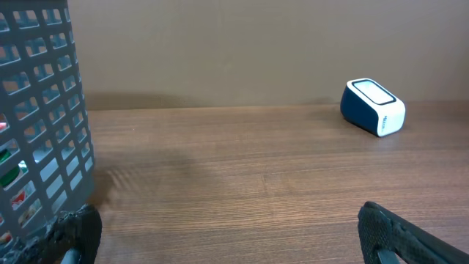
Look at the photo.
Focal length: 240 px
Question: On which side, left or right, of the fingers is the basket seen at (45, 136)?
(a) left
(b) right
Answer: (a) left

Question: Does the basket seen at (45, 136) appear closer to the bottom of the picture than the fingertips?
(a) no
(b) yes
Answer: (a) no

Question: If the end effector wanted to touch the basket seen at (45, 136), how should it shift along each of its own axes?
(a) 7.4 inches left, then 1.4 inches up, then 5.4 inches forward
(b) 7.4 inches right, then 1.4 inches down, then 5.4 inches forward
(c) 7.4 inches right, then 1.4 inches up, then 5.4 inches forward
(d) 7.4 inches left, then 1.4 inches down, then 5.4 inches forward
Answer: (d) 7.4 inches left, then 1.4 inches down, then 5.4 inches forward

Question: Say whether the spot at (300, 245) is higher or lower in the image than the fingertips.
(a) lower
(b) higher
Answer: (a) lower

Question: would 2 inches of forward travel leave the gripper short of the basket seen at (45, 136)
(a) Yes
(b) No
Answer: (a) Yes

